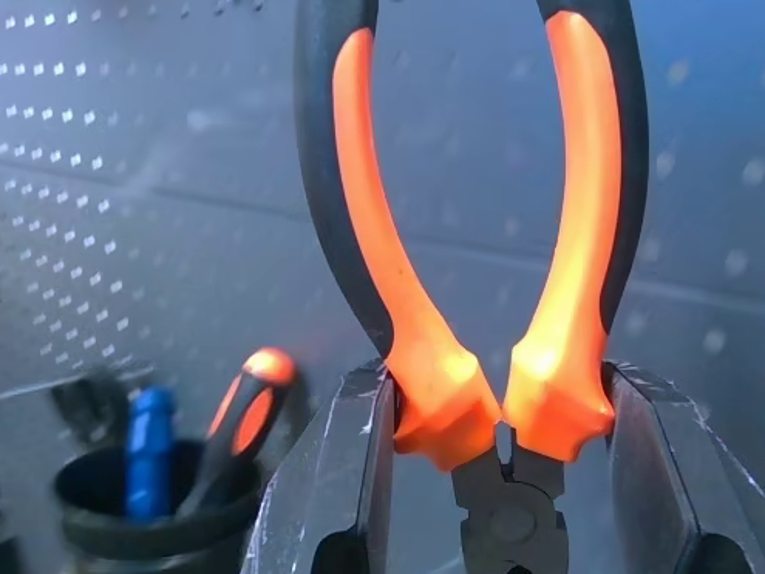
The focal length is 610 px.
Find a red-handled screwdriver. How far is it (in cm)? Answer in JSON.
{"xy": [248, 412], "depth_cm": 27.6}
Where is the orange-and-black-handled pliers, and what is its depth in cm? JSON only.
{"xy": [557, 407], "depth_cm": 12.5}
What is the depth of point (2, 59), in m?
0.389
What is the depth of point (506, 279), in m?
0.218
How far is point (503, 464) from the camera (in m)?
0.135
